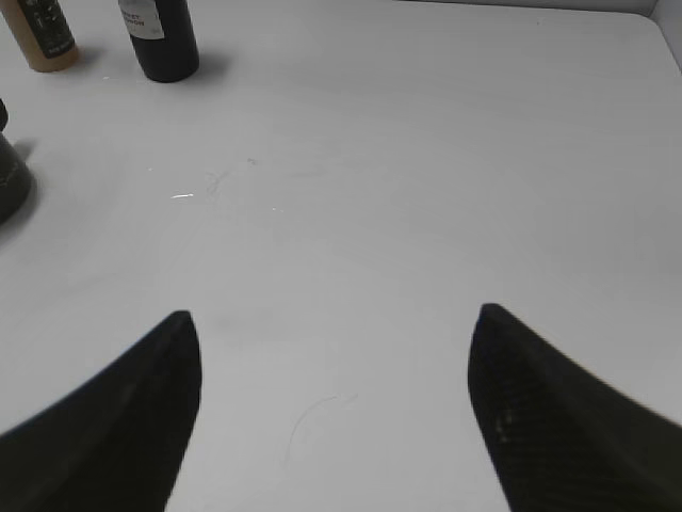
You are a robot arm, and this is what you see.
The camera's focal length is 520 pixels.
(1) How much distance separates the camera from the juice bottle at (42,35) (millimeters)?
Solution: The camera is 510 mm from the juice bottle at (42,35).
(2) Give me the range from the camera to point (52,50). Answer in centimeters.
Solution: I'd say 52.4 cm.
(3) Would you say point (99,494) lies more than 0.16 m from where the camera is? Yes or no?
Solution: no
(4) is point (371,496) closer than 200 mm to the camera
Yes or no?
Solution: no
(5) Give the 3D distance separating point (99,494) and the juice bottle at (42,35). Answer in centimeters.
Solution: My estimate is 55.8 cm.
